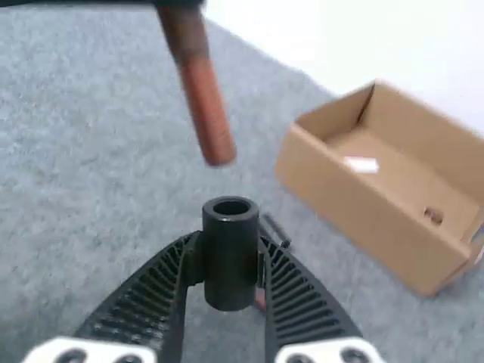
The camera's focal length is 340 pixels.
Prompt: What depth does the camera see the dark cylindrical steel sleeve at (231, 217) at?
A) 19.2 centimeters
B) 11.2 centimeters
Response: B

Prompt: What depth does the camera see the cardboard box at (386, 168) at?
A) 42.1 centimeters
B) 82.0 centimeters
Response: A

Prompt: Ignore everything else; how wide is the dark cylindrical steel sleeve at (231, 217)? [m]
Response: 0.018 meters

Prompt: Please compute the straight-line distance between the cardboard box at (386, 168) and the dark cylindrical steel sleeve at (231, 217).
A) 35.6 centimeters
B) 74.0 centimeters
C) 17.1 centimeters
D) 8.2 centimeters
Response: A

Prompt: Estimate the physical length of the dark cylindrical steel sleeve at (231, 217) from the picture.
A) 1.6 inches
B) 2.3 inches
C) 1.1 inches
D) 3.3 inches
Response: A

